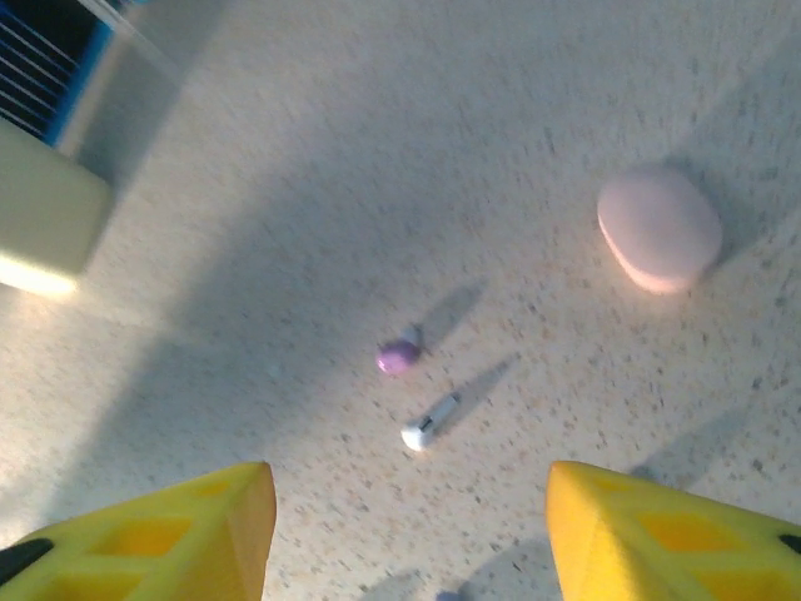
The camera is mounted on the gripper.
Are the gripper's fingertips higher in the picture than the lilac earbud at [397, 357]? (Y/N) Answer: N.
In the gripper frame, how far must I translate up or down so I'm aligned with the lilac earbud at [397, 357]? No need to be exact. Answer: 0.07 meters down.
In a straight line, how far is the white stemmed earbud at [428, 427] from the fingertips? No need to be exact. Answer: 0.15 meters.
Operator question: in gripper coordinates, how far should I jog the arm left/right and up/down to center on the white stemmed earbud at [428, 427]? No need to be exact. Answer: 0.01 meters right and 0.09 meters down.
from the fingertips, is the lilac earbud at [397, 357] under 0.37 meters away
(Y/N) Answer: Y.
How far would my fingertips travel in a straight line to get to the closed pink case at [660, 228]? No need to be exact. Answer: 0.17 meters.
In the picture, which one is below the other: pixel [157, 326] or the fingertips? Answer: The fingertips.
